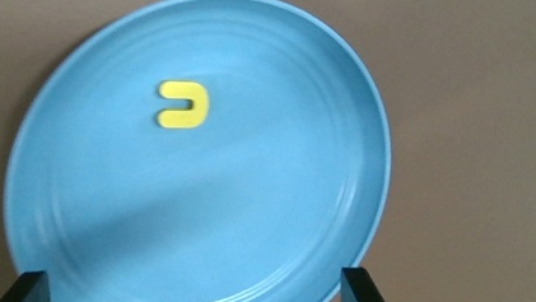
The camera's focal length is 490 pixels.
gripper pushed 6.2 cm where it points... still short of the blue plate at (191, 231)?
Yes

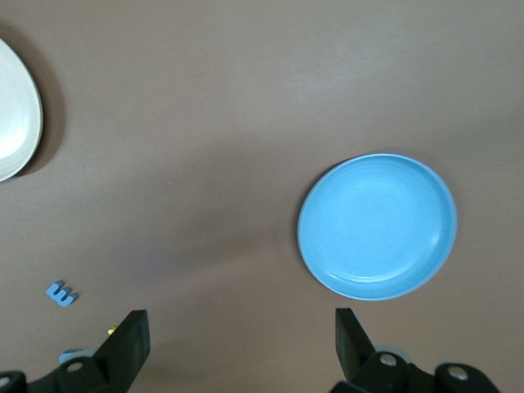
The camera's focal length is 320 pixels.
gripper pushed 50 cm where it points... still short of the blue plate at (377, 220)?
No

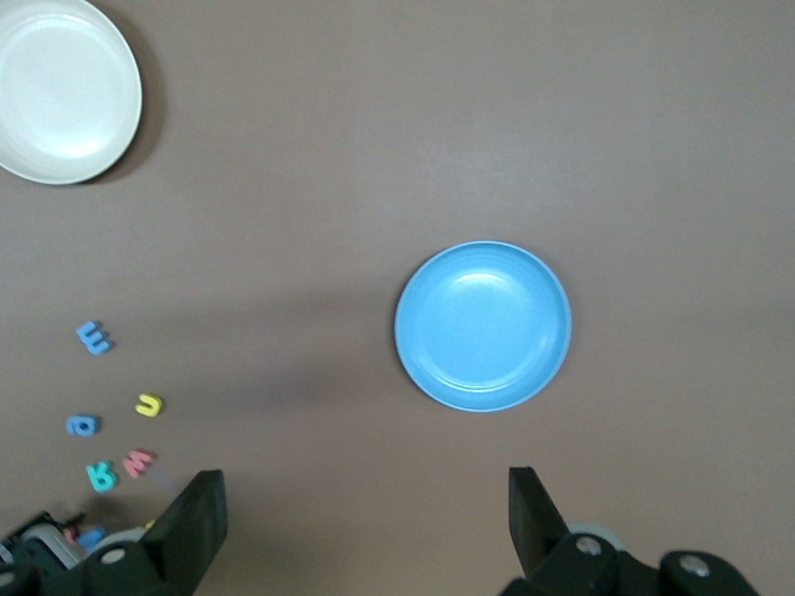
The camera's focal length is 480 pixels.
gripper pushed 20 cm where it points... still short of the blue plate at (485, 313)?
Yes

